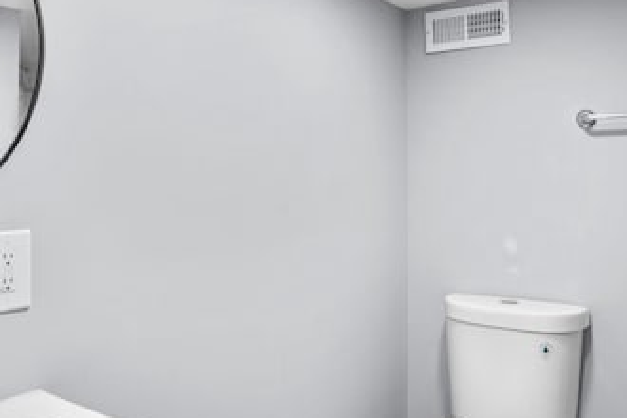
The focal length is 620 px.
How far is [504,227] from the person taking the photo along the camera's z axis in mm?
2390

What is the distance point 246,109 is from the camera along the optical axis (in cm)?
175

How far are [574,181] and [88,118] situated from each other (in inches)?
67.0

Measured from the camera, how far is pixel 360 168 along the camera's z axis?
2.28 metres

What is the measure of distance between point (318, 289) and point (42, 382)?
39.8 inches

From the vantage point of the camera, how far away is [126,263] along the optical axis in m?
1.40

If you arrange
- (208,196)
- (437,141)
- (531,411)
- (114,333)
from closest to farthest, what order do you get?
(114,333) → (208,196) → (531,411) → (437,141)

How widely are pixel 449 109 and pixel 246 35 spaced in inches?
41.3

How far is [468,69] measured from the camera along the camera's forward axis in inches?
96.6

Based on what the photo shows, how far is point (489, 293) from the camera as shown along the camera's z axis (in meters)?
2.42

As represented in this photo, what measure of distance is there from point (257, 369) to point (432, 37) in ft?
4.92

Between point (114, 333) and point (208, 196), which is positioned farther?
point (208, 196)

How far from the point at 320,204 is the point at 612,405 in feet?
4.09

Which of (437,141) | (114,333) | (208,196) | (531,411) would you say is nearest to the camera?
(114,333)

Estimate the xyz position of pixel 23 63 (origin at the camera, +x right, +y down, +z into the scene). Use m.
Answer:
(-0.57, -0.28, 1.18)

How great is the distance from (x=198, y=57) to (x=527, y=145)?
1.33 meters

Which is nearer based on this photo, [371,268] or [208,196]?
[208,196]

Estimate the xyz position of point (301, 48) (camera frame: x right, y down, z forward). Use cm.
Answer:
(-4, -51, 197)

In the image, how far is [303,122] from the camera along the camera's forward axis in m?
1.99

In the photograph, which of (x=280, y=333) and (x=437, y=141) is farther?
(x=437, y=141)

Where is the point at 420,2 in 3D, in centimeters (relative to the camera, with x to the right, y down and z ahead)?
(42, -81, 248)

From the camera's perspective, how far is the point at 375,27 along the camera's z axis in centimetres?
237

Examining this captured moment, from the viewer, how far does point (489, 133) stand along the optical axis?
2414 mm
